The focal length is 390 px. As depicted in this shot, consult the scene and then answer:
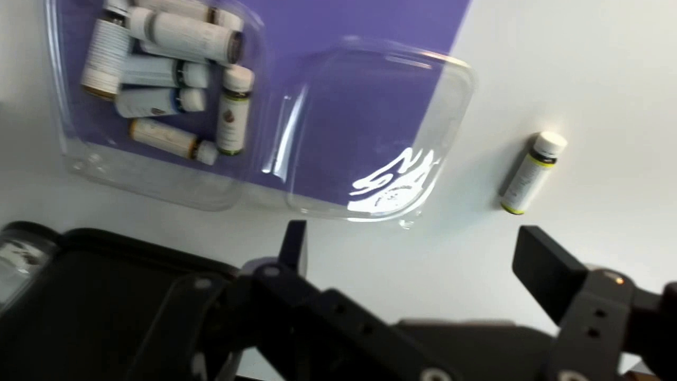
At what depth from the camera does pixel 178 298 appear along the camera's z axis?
101mm

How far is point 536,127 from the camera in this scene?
13.19 inches

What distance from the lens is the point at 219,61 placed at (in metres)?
0.300

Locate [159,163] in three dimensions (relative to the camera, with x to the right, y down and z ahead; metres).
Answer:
(-0.182, -0.029, 0.389)

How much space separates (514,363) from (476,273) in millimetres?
392

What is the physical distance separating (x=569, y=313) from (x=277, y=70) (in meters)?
0.283

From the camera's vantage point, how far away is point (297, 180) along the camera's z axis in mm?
390

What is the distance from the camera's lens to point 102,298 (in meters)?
0.414

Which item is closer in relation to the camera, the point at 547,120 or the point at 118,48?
the point at 118,48

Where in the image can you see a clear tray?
[154, 182]

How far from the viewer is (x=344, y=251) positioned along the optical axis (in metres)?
0.447

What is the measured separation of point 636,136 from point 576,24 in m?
0.122

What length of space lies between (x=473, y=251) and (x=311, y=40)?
0.925ft

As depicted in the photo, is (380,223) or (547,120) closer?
(547,120)

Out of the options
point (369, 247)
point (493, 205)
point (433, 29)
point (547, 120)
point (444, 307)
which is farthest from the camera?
point (444, 307)

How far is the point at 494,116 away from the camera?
332 millimetres

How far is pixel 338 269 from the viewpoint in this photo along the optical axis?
0.467 meters

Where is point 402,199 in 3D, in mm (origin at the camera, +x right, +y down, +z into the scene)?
(63, 8, 395)
